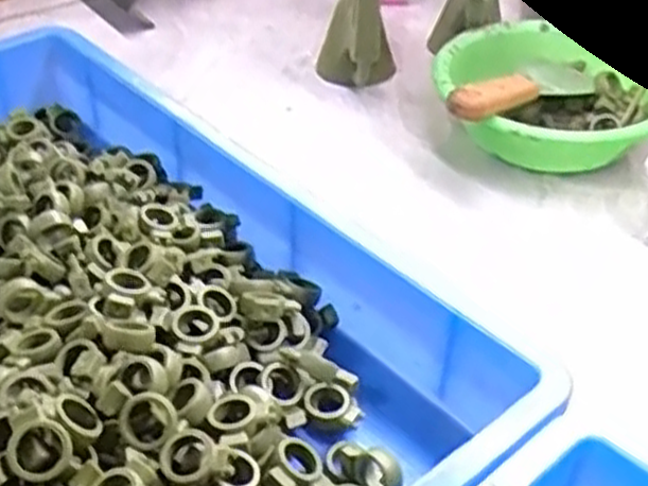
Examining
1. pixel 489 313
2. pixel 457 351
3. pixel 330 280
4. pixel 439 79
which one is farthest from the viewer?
pixel 439 79

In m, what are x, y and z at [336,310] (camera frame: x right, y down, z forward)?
(0.008, 0.044, 0.544)

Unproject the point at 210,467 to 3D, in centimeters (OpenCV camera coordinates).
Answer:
(-5.2, 10.3, 38.4)

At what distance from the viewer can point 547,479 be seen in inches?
15.11

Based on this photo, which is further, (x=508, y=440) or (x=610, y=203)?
(x=610, y=203)

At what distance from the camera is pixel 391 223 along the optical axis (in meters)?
0.642

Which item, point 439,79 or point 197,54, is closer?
point 439,79

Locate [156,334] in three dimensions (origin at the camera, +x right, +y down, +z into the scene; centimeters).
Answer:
(-9.0, 4.9, 44.6)

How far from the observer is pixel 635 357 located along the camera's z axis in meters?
0.613

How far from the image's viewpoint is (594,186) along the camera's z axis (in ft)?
2.262

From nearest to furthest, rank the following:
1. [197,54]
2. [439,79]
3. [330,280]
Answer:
1. [330,280]
2. [439,79]
3. [197,54]

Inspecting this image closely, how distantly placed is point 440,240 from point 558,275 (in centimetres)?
9.0

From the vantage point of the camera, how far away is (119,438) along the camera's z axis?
39.4 cm

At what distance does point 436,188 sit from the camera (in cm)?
67.6

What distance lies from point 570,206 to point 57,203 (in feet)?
1.270

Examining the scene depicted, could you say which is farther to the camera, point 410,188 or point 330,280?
point 410,188

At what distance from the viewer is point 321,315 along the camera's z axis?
541mm

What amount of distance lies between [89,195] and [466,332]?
272 millimetres

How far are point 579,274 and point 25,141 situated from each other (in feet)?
1.416

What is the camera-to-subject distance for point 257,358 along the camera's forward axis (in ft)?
1.599

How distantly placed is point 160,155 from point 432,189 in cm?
21.7

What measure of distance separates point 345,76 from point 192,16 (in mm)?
238

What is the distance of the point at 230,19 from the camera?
0.927 meters
